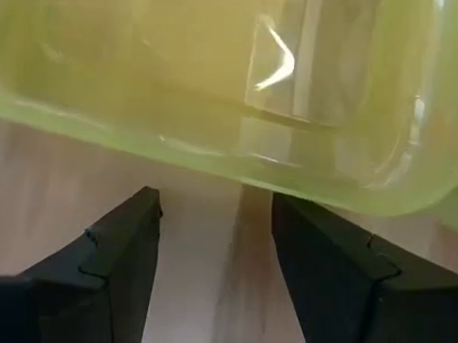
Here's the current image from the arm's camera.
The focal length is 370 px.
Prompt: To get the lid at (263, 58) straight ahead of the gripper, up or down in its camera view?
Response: up

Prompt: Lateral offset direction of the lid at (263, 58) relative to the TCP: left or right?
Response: right

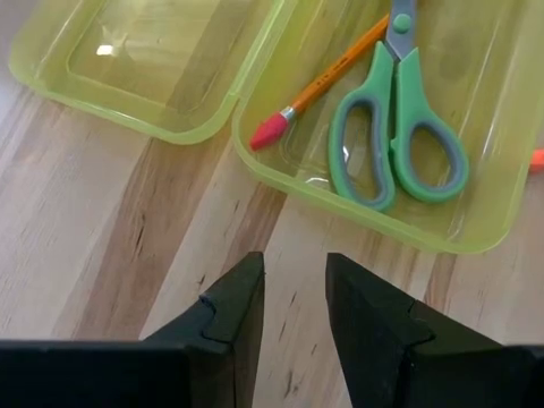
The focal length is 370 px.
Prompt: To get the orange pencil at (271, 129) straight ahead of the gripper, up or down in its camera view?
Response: up

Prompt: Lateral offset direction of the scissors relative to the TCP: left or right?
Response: right

